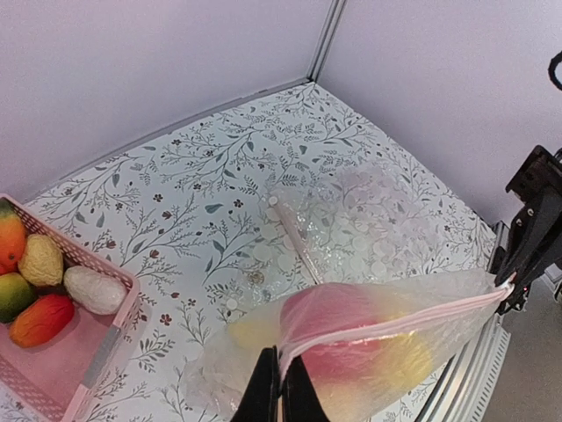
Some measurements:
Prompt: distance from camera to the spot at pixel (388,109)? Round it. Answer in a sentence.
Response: The spot at pixel (388,109) has a depth from the camera of 80 cm.

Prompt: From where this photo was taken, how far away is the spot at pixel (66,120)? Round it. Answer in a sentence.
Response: The spot at pixel (66,120) lies at roughly 41 cm from the camera.

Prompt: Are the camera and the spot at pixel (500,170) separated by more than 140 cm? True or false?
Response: false

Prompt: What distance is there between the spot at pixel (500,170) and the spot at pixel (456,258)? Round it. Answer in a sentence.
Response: A string stretched from the spot at pixel (500,170) to the spot at pixel (456,258) would measure 29 cm.

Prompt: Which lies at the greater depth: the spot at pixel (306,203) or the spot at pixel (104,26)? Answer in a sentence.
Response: Out of the spot at pixel (306,203) and the spot at pixel (104,26), the one further from the camera is the spot at pixel (306,203).

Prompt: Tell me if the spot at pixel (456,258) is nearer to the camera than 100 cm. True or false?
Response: true

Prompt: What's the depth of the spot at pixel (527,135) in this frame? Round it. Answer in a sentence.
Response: The camera sees the spot at pixel (527,135) at a depth of 54 cm.

